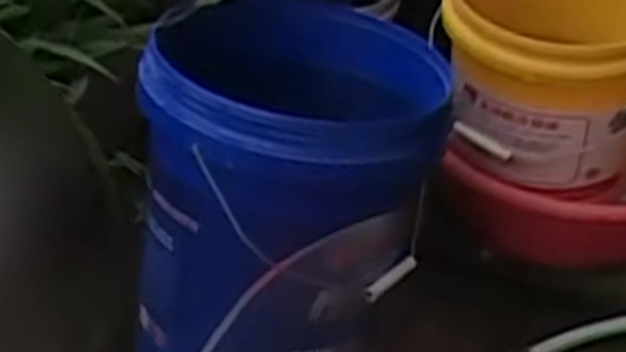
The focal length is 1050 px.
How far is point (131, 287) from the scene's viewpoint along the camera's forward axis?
44.97 inches

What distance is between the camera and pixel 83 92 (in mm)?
1262

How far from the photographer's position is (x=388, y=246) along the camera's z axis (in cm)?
102.5

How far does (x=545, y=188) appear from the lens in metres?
1.18

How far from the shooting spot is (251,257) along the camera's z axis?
968 millimetres

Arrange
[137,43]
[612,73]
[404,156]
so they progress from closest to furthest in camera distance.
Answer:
[404,156] → [612,73] → [137,43]

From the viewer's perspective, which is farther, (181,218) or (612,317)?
(612,317)

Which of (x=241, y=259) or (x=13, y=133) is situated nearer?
(x=241, y=259)

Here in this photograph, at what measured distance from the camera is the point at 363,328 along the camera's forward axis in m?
1.05

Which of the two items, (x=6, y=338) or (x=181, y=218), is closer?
(x=181, y=218)

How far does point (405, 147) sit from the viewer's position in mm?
936

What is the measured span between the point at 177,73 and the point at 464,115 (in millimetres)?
369

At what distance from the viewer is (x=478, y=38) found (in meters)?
1.15

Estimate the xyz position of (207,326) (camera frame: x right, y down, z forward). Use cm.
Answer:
(-10.3, 14.8, 102.3)

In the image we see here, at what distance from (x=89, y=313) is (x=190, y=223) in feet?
0.73

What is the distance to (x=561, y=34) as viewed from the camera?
1194 mm

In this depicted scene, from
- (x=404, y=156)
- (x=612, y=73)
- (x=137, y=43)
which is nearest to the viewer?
(x=404, y=156)

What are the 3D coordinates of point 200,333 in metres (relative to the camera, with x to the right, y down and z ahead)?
(-0.111, 0.156, 1.031)

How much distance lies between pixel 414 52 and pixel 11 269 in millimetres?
495

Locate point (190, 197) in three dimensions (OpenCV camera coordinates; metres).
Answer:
(-0.115, 0.020, 0.975)

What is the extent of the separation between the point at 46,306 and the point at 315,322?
311 millimetres

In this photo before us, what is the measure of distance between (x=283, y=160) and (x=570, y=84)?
1.124 ft

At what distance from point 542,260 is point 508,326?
0.12m
